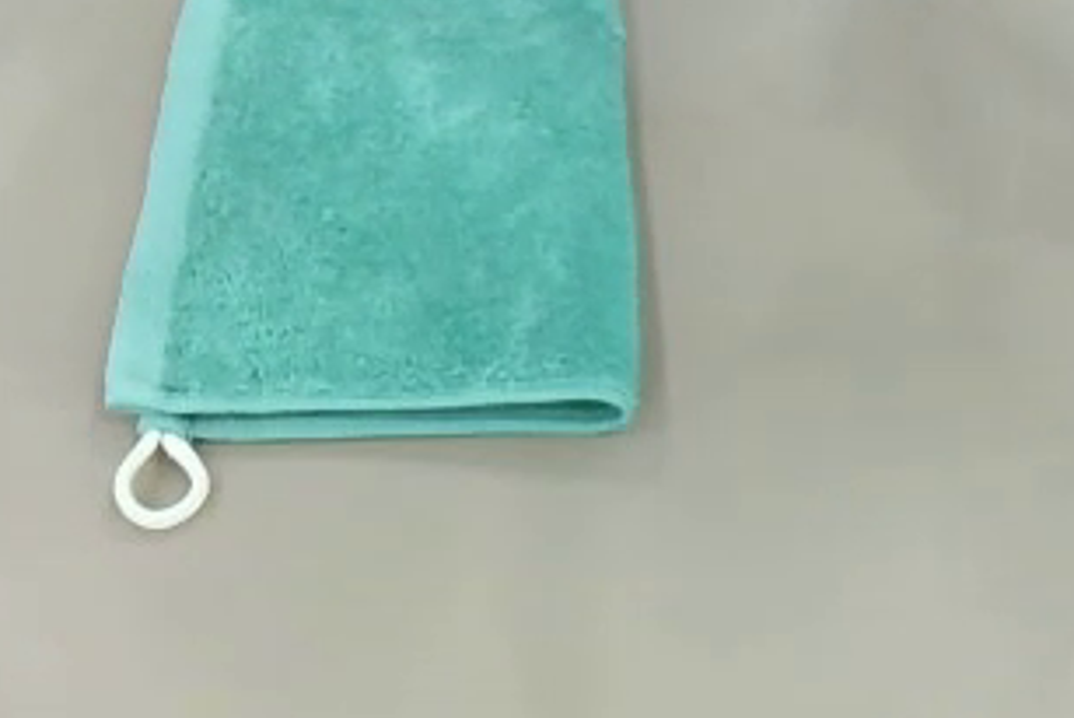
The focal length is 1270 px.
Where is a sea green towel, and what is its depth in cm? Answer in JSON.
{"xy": [386, 243], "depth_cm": 42.7}
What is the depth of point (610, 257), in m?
0.427
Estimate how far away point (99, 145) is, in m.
0.448
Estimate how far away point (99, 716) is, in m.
0.353
